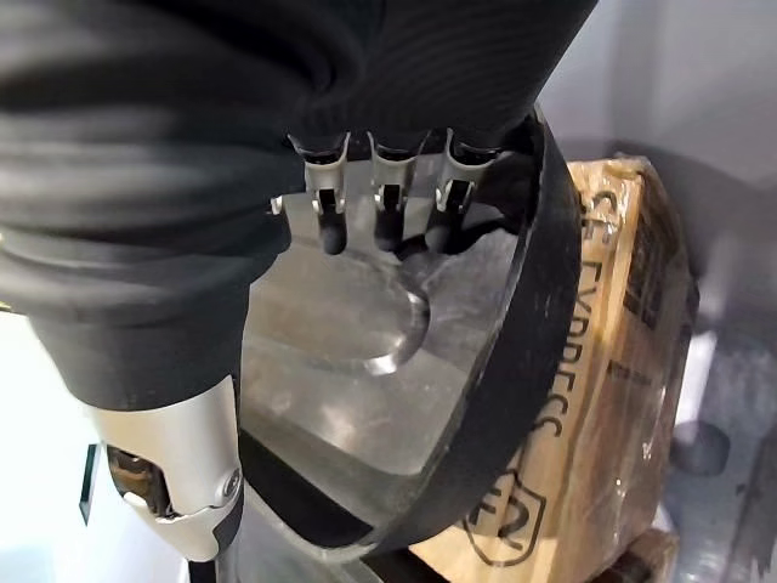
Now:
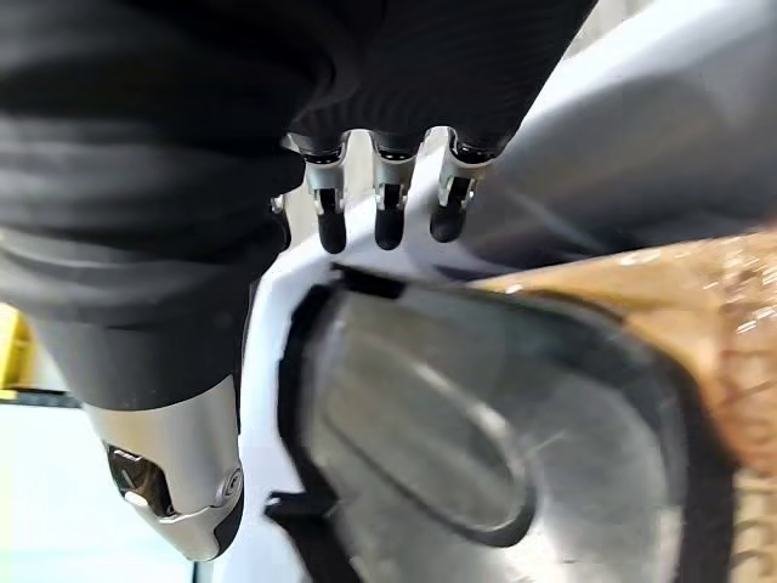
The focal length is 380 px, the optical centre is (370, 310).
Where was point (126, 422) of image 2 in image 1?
on the gripper
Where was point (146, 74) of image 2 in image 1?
on the gripper
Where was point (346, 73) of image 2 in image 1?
on the gripper
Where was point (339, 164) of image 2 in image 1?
on the gripper
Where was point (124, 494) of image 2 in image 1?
on the gripper
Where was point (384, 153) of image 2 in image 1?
on the gripper
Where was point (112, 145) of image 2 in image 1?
on the gripper
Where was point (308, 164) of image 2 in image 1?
on the gripper
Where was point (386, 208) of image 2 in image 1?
on the gripper
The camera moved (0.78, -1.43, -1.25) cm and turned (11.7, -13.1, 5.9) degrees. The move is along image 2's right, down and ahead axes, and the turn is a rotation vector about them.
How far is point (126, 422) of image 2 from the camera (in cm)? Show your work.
In image 1: it moves with the camera, so can't triangulate
Depth ≈ 6.6 cm
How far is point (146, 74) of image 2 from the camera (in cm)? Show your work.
In image 1: it moves with the camera, so can't triangulate
Depth ≈ 4.0 cm
